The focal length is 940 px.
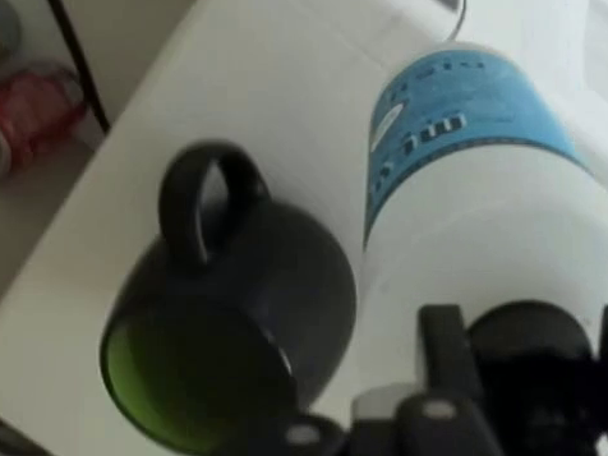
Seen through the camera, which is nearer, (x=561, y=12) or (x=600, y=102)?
(x=600, y=102)

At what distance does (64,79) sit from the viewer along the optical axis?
806 millimetres

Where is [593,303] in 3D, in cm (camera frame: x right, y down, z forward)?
(5.5, 1.4, 17.5)

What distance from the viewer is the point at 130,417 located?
410 mm

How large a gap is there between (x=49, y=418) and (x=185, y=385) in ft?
0.721

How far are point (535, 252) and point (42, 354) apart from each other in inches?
16.92

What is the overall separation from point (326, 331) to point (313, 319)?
12 mm

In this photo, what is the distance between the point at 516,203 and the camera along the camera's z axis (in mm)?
178

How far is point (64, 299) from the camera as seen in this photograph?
525 mm

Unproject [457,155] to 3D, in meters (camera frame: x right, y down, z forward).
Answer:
(0.034, -0.016, 0.203)

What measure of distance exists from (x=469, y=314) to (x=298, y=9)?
261mm

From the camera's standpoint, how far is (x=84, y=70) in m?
0.821

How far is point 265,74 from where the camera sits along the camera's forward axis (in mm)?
426

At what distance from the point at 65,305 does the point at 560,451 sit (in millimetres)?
411

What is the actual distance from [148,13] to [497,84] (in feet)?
1.915

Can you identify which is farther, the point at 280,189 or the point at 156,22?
the point at 156,22

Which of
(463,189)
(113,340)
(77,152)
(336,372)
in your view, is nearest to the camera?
(463,189)

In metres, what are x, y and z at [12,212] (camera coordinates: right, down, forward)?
(-0.227, -0.011, 0.749)

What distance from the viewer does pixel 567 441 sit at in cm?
15.6

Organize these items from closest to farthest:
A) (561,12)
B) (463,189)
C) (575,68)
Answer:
1. (463,189)
2. (575,68)
3. (561,12)

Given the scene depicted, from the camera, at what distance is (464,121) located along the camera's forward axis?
221mm

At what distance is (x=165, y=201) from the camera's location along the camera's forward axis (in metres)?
0.382

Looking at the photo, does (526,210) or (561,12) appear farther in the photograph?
(561,12)
